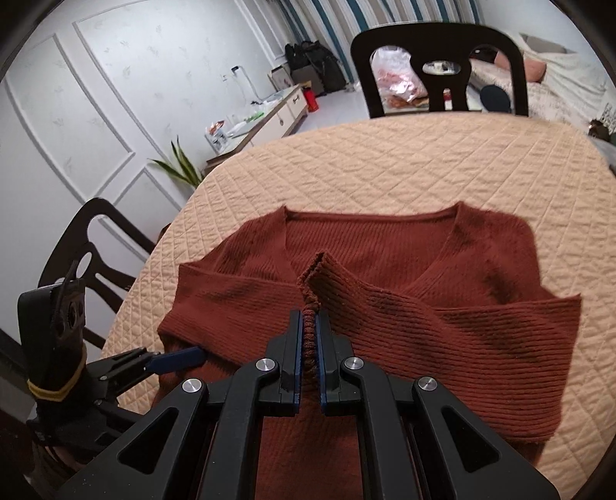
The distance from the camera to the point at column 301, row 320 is 108 mm.
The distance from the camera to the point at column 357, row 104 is 2301 mm.
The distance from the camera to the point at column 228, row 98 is 1747 mm.
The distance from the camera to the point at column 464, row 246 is 153 mm.
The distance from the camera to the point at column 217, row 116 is 1665 mm.
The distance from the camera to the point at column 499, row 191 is 175 mm.
